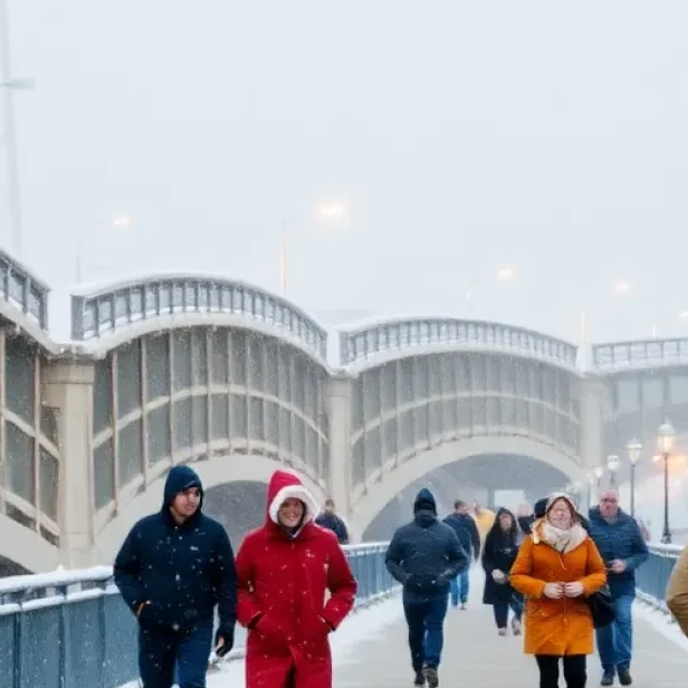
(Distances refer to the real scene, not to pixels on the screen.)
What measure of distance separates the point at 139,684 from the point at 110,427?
2988 centimetres

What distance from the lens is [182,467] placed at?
43.6 feet

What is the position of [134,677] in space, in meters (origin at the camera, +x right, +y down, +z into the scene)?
(-1.59, 2.53, 19.27)

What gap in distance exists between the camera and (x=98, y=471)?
49076mm

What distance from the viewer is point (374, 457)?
75295 millimetres

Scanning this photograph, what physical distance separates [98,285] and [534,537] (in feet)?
108

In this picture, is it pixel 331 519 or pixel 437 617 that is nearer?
pixel 437 617

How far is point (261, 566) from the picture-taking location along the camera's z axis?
12.5 meters

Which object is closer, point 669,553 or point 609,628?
point 609,628

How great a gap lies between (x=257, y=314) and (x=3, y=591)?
155ft

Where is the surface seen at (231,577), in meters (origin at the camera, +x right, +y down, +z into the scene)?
(-0.59, 1.24, 13.41)

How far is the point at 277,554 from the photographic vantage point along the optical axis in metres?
12.5

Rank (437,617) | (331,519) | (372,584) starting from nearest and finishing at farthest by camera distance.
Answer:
(437,617), (331,519), (372,584)

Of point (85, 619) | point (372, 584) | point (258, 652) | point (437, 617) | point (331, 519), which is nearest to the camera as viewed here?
point (258, 652)

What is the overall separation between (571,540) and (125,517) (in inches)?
1353

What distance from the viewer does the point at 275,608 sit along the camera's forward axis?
12.4 meters

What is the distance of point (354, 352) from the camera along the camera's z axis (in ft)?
243

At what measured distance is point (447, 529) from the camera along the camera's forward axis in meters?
21.4

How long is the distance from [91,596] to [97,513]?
3100 centimetres

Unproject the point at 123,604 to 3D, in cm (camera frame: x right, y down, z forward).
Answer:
(-164, 194, 1894)

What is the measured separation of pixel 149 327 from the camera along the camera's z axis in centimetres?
5076

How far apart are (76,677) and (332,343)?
55895 mm

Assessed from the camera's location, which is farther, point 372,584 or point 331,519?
point 372,584
